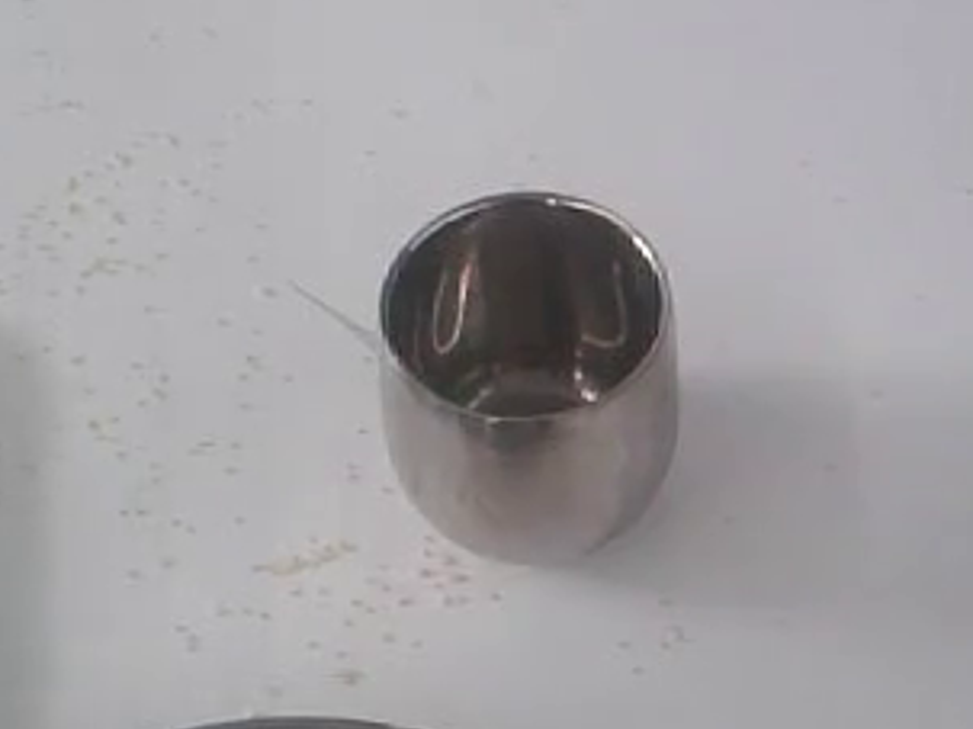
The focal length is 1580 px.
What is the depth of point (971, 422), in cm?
43.1
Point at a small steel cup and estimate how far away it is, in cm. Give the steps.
Pixel: (525, 306)
Endpoints: (522, 193), (536, 562)
Span in pixels = √((536 - 522)² + (562 - 193)²) = 369 px
Actual span ≈ 9.1 cm
Distance = focal length · actual span / span in pixels = 1580 · 9.1 / 369 = 39.0 cm
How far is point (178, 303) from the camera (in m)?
0.471
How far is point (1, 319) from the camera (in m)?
0.471
